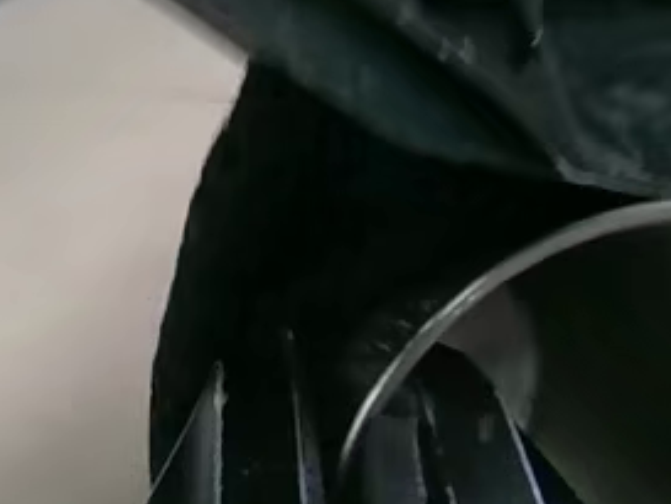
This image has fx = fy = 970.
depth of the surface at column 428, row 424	0.072 meters
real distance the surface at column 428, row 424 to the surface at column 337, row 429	0.007 meters
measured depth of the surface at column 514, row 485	0.068 meters
